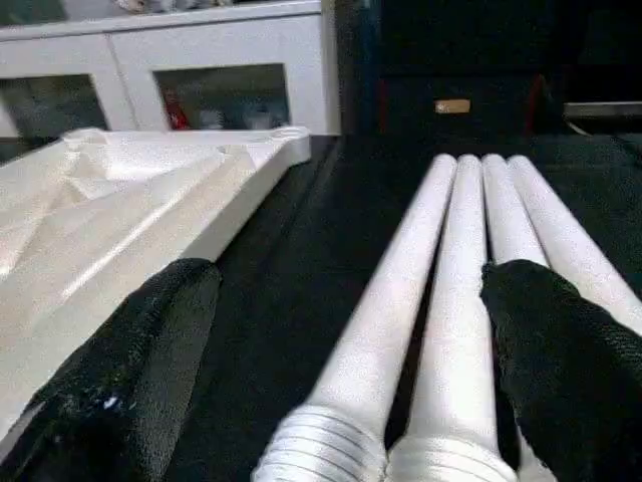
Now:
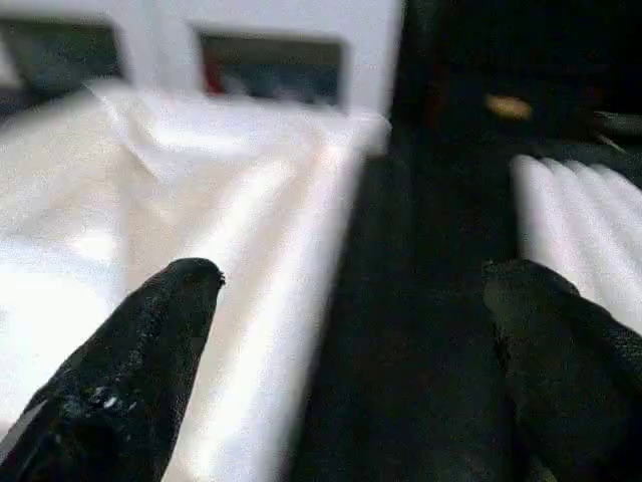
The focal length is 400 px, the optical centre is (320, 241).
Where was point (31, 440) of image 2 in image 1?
on the gripper
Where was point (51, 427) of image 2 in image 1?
on the gripper
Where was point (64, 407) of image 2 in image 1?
on the gripper
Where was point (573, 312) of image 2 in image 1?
on the gripper
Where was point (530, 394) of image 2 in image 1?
on the gripper
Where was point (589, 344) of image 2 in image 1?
on the gripper
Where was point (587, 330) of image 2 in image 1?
on the gripper
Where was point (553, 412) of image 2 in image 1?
on the gripper
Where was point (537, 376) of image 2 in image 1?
on the gripper
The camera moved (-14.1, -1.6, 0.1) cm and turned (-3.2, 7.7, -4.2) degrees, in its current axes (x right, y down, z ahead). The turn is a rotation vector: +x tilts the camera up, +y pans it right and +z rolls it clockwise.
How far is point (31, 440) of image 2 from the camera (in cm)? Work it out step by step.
In image 1: it moves with the camera, so can't triangulate
Estimated depth: about 5.1 cm
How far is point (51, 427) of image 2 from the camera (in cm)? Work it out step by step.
In image 1: it moves with the camera, so can't triangulate
Estimated depth: about 5.3 cm
